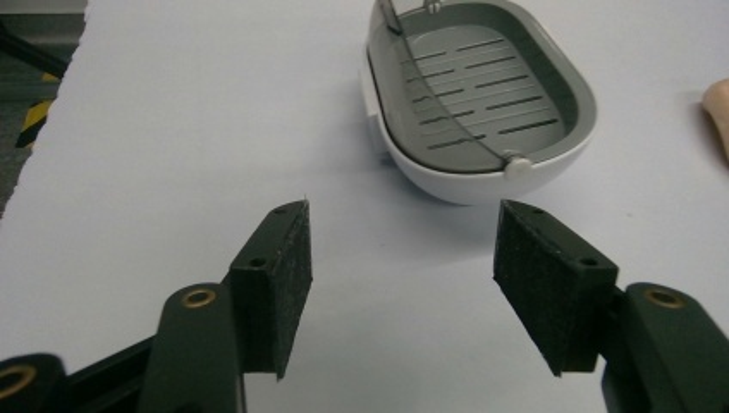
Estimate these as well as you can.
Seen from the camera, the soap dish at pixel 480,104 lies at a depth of 17.7 centimetres.
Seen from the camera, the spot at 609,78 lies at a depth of 27.3 centimetres.
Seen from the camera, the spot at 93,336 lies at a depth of 13.0 centimetres.
